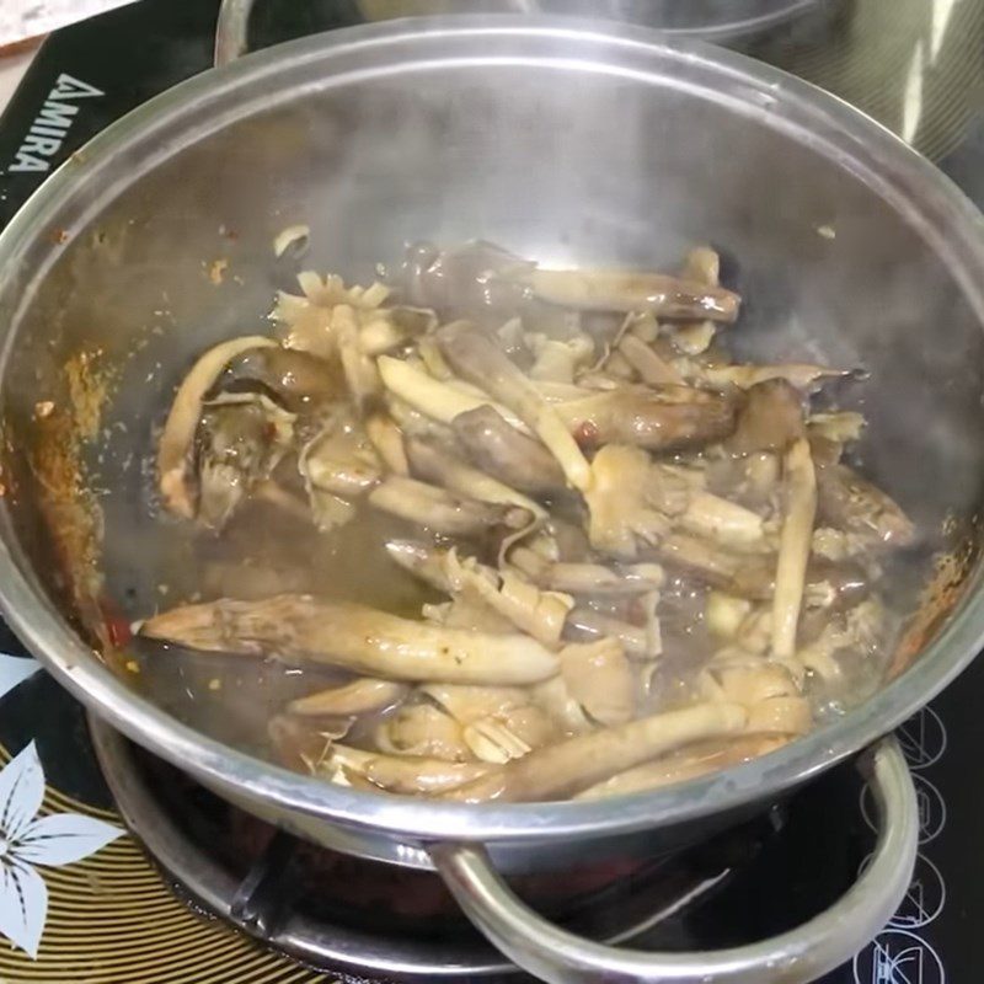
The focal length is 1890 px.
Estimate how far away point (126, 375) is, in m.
0.576
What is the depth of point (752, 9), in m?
0.626
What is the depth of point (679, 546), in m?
0.536
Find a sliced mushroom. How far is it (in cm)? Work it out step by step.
Location: (354, 642)
Endpoints: (148, 620), (557, 664)
Span in the image = √((557 - 148)² + (664 - 620)²) = 411 px
Real span ≈ 11.0 cm
Depth = focal length × real span / span in the image = 1890 × 11.0 / 411 = 50.6 cm
